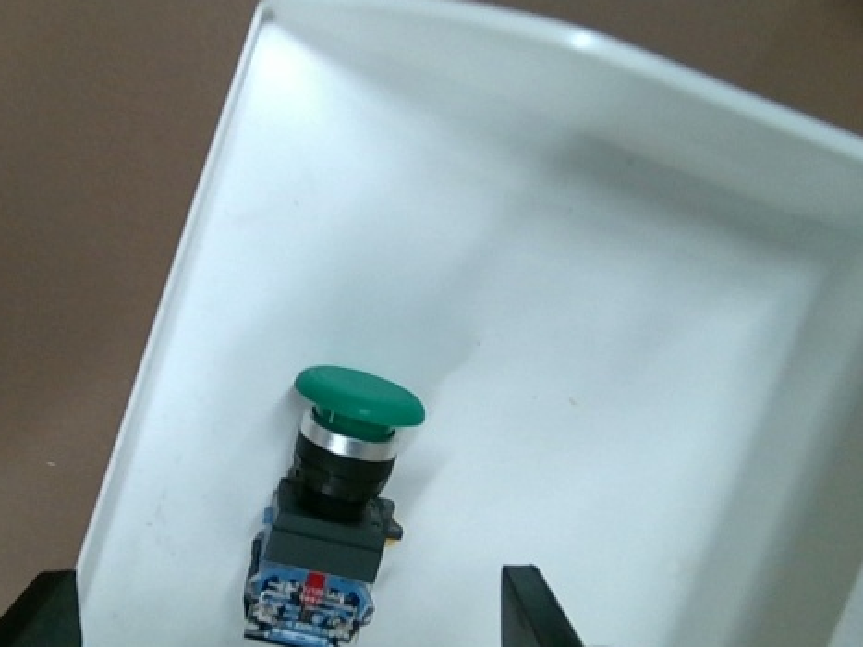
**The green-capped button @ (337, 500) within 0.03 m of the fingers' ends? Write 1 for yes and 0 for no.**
0

